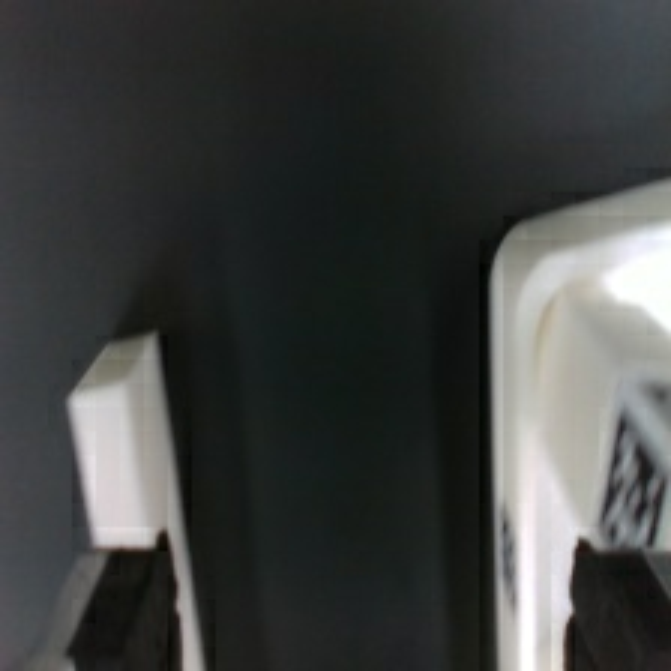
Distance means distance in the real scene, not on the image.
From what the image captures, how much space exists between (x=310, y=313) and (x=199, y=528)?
0.255 feet

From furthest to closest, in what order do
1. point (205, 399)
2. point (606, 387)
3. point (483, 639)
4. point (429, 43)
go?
point (483, 639)
point (205, 399)
point (429, 43)
point (606, 387)

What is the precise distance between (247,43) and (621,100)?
0.471 feet

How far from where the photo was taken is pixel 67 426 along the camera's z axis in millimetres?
207

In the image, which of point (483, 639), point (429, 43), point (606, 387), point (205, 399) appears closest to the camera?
point (606, 387)

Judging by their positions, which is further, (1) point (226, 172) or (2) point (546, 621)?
(2) point (546, 621)

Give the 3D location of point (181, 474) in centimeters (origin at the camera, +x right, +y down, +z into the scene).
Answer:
(-7.1, 3.6, 21.1)

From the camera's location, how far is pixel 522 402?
0.177m

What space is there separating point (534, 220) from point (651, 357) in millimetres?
65

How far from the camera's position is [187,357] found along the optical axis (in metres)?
0.202

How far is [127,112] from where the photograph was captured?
0.603 ft

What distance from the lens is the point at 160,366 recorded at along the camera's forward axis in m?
0.198

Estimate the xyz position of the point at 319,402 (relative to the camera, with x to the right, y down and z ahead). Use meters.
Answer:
(-0.009, 0.018, 0.205)

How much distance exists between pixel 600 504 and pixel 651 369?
2.5 centimetres

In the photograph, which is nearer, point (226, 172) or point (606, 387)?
point (606, 387)

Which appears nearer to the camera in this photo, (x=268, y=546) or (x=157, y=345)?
(x=157, y=345)

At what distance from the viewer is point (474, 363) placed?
201 millimetres

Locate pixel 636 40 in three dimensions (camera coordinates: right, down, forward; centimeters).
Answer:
(11.2, -6.1, 17.8)

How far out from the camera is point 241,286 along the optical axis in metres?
0.196

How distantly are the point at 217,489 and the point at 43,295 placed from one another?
8.5cm

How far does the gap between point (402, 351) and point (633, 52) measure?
0.355ft

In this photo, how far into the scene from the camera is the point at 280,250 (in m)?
0.193

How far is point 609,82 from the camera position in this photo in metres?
0.181
